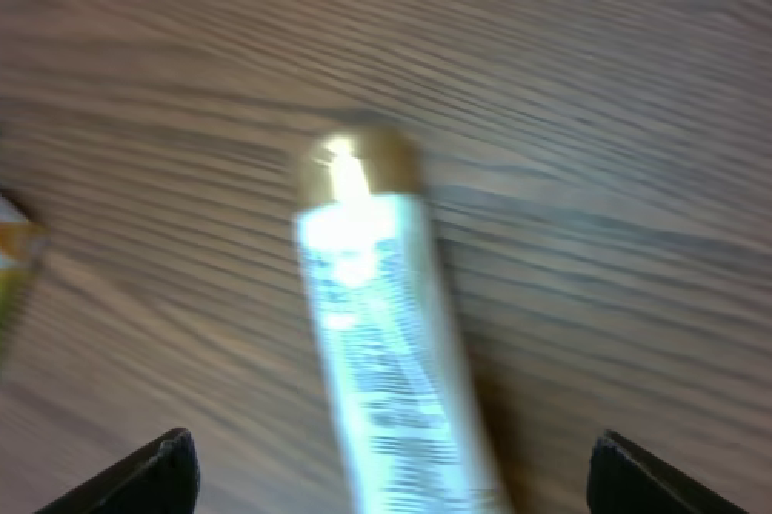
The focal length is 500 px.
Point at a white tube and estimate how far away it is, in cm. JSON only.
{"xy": [431, 499], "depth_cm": 18.5}
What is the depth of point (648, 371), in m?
0.202
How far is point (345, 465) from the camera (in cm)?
22.7
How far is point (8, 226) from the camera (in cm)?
23.6
